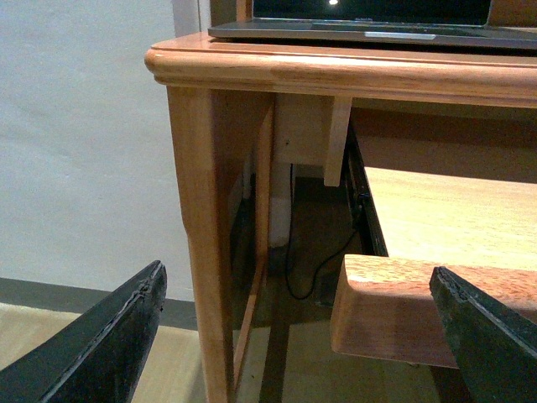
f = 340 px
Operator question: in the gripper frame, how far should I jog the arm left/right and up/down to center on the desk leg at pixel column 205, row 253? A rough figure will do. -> The in-plane displacement from the gripper axis to the desk leg at pixel column 205, row 253 amounts to 76 millimeters left and 155 millimeters down.
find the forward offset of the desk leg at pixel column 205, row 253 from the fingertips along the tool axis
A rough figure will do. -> The desk leg at pixel column 205, row 253 lies ahead of the gripper tips, along the gripper axis, by 211 millimeters.
